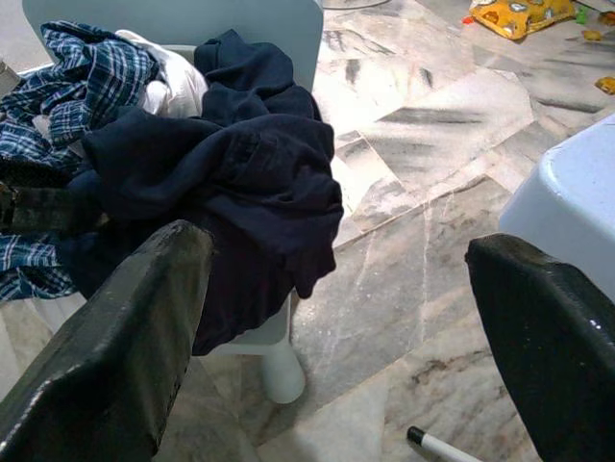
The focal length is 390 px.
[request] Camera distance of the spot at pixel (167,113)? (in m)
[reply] Around 0.339 m.
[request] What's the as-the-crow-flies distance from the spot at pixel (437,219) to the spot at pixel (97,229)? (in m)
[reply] Around 0.916 m.
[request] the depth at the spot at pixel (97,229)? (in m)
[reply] Around 0.291 m.
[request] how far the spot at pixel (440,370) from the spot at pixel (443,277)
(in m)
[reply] Around 0.224 m.
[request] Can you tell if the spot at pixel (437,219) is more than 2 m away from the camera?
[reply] No.
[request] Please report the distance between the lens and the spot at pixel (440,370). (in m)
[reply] Around 0.825 m.
